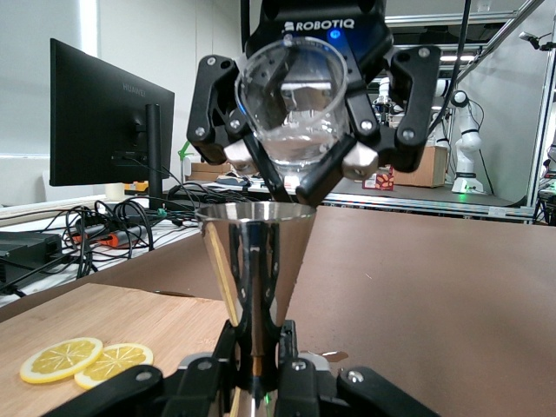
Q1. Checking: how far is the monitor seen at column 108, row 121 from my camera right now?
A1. about 891 millimeters

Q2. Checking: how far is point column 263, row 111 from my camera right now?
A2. about 190 millimeters

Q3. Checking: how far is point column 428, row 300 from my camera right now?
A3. about 487 millimeters

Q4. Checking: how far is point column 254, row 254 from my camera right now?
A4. about 111 millimeters

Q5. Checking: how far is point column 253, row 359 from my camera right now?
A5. about 128 millimeters

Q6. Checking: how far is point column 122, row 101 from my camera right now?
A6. about 942 millimeters

